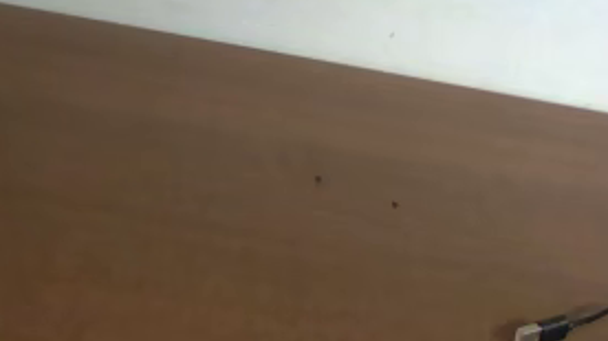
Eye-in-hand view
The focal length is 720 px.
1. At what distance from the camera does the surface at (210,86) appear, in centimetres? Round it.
54 cm
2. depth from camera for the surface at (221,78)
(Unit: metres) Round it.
0.56 m
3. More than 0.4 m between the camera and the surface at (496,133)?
Yes
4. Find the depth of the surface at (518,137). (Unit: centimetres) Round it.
59 cm
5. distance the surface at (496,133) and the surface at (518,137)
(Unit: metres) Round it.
0.02 m
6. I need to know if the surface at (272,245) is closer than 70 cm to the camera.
Yes
